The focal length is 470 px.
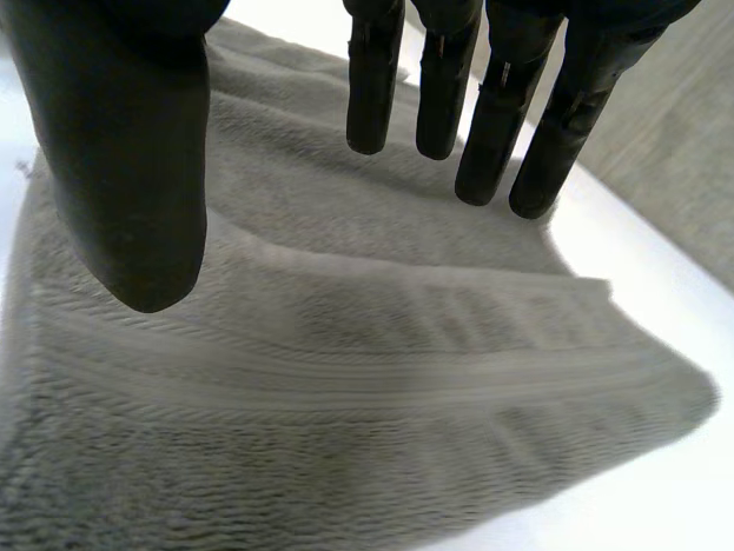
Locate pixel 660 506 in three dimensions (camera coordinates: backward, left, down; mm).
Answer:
(-303, -192, 151)

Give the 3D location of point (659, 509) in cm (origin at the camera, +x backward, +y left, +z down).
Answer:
(-30.1, -18.9, 15.2)

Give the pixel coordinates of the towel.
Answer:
(346,379)

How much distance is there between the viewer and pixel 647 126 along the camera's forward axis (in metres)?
0.615

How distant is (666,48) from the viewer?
0.582 meters

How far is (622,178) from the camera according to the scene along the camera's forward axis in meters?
0.649

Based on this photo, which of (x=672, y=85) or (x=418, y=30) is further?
(x=418, y=30)

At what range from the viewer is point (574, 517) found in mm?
273

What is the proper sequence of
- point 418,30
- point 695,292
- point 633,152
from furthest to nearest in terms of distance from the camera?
point 418,30
point 633,152
point 695,292

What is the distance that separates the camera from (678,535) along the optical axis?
0.956 ft

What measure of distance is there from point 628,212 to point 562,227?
177mm

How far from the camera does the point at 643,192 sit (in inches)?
24.91

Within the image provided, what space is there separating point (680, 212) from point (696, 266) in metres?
0.074

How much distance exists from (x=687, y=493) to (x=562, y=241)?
0.855ft

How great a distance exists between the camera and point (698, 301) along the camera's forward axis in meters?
0.532

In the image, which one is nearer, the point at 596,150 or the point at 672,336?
the point at 672,336

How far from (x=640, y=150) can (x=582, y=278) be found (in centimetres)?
28.4

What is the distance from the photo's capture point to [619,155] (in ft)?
2.122
